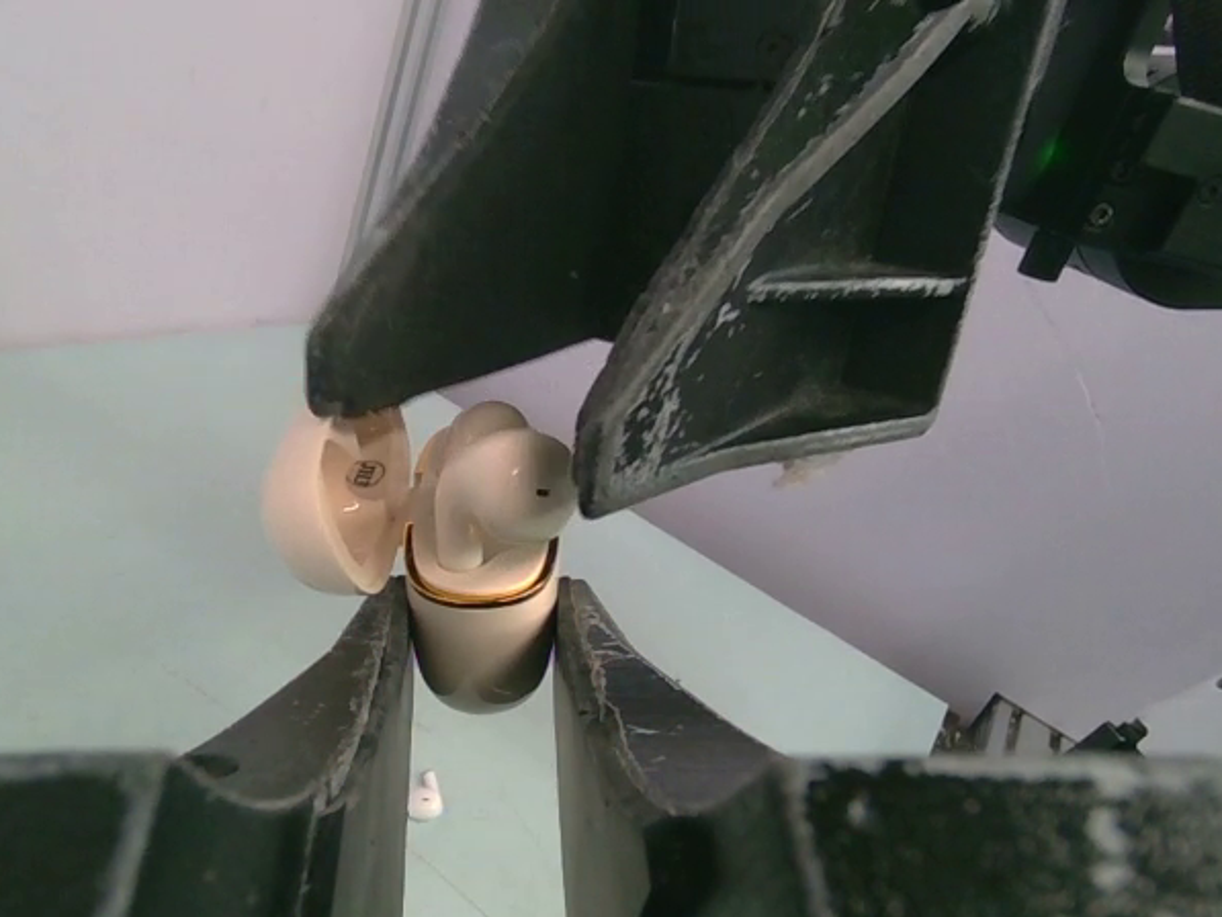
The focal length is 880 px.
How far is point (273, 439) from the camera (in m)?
0.70
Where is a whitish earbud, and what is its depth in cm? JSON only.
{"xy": [504, 482], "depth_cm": 11.0}
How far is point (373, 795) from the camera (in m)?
0.08
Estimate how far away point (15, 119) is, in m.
0.60
